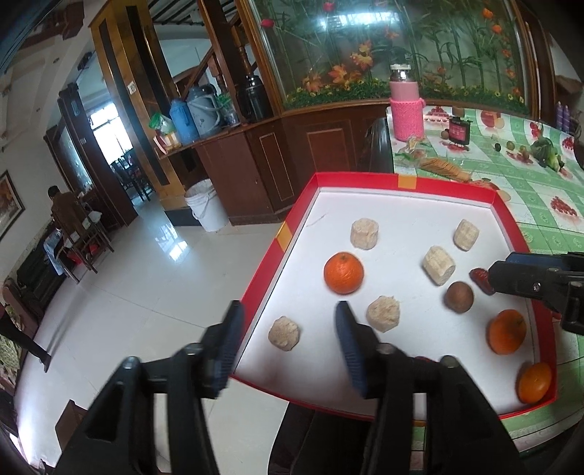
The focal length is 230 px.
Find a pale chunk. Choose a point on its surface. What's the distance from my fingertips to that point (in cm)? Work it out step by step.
Where the fingertips would meet: pixel (289, 305), depth ~ 13.1 cm
Pale chunk: pixel (284, 333), depth ~ 15.1 cm
Ahead = object depth - fingertip depth = 15.1 - 13.1 = 2.0 cm
Right of the fingertips ~ -0.4 cm
Down from the fingertips ~ 2.7 cm
Distance = sqrt(ahead**2 + right**2 + down**2) = sqrt(2.0**2 + (-0.4)**2 + 2.7**2) = 3.4 cm
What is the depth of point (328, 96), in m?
1.101
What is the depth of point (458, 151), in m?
0.354
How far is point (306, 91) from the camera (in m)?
1.130
